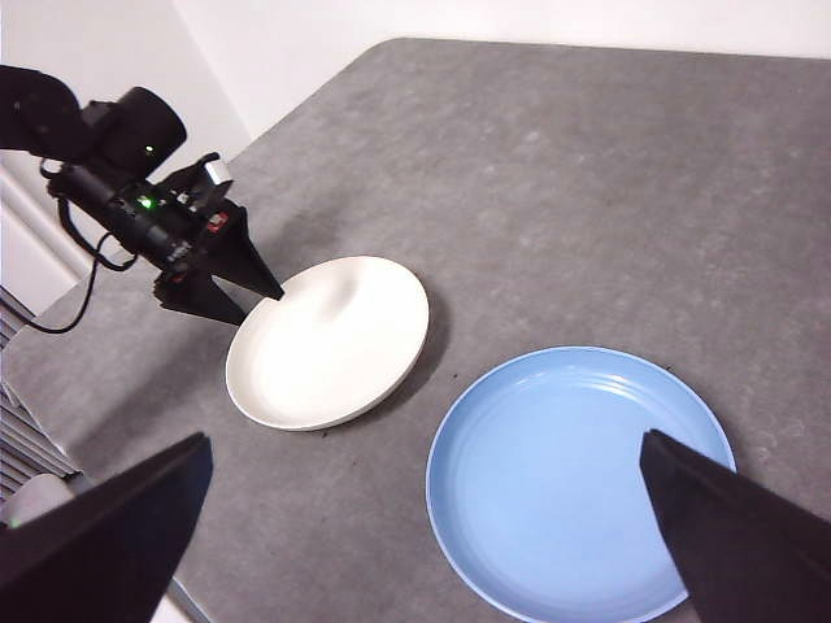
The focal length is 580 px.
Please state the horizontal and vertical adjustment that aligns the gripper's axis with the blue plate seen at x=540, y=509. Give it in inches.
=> right: 3.1 inches, down: 7.8 inches
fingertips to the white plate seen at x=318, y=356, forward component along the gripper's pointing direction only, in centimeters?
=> roughly 39.6 centimeters
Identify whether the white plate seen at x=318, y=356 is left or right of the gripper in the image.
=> left
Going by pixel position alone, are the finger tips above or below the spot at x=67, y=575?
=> above
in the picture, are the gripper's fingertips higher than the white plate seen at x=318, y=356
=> no
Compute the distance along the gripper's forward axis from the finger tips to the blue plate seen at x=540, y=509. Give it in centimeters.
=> roughly 21.8 centimeters
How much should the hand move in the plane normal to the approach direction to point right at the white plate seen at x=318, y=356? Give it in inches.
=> left: 4.0 inches, down: 6.7 inches
